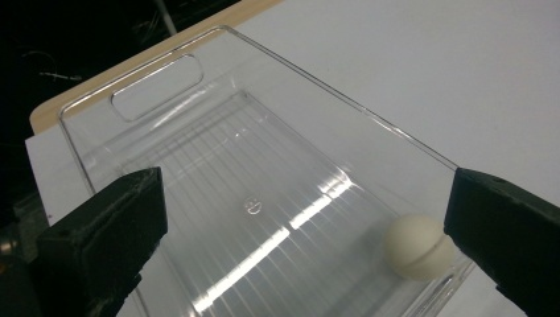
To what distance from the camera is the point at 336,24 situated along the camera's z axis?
1.266 ft

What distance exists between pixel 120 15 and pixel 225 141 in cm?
123.5

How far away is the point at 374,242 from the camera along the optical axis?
0.691 feet

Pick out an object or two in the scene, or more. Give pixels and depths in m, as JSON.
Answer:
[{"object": "ball", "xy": [418, 245], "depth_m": 0.164}]

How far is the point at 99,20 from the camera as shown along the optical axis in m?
1.21

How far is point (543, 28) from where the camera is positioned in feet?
1.06

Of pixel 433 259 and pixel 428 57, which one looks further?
pixel 428 57

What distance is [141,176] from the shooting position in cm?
7.8

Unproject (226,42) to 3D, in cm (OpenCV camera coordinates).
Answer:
(-7.5, -16.1, 39.9)

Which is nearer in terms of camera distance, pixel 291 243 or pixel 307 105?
pixel 291 243

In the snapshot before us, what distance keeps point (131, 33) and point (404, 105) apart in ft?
4.44

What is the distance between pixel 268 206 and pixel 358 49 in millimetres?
229

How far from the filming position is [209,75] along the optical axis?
36.0 centimetres

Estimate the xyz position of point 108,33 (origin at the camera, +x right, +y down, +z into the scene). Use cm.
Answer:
(-75.3, -55.0, 125.3)

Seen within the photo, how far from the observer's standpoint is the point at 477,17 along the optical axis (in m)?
0.35

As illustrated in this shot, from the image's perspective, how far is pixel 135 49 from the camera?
1313 millimetres

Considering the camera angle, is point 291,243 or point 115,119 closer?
point 291,243

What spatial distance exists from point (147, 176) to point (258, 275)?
15.3 centimetres
